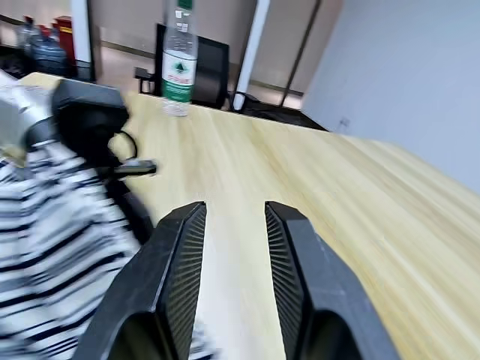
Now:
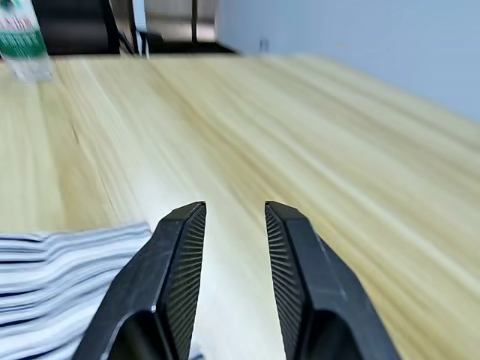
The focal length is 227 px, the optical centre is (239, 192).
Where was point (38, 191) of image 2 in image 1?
[171, 186]
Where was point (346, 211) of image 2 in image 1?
[392, 278]
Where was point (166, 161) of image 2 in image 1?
[251, 192]
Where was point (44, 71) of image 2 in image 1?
[183, 110]
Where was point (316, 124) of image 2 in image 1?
[379, 201]
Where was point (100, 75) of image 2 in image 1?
[217, 121]
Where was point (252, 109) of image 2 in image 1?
[324, 173]
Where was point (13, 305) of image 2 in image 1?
hidden
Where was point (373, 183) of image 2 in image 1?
[424, 265]
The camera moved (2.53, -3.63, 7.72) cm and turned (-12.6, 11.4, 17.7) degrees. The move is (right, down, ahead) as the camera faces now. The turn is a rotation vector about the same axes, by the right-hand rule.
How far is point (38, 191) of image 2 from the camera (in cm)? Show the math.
Match in image 1: (171, 186)
Lens distortion: small
Corrected for the turn = (171, 186) rotated by (12.6, -11.4, -17.7) degrees = (110, 164)
Shift in x = 110 − 38 = 72 px
Pixels from centre = 110 − 239 = -129 px
Depth = (focal length × move right − pixels from centre × move ahead) ÷ shift = (227 × 2.53 − (-129) × 7.72) ÷ 72 = (574.31 − (-995.88)) ÷ 72 = 1570.19 ÷ 72 = 21.8 cm
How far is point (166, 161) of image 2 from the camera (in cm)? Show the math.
Match in image 1: (251, 192)
Lens distortion: small
Corrected for the turn = (251, 192) rotated by (12.6, -11.4, -17.7) degrees = (197, 145)
Shift in x = 197 − 166 = 31 px
Pixels from centre = 197 − 239 = -42 px
Depth = (focal length × move right − pixels from centre × move ahead) ÷ shift = (227 × 2.53 − (-42) × 7.72) ÷ 31 = (574.31 − (-324.24)) ÷ 31 = 898.55 ÷ 31 = 29.0 cm
